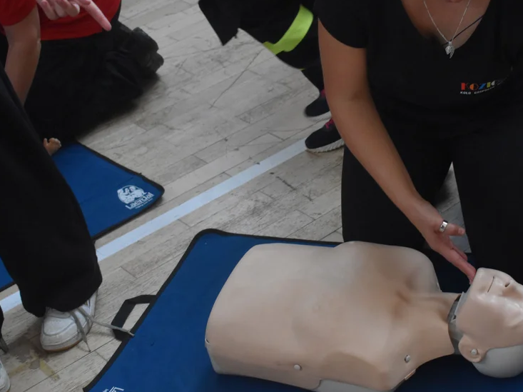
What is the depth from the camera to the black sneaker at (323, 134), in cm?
222.9
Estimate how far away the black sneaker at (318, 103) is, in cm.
239.8
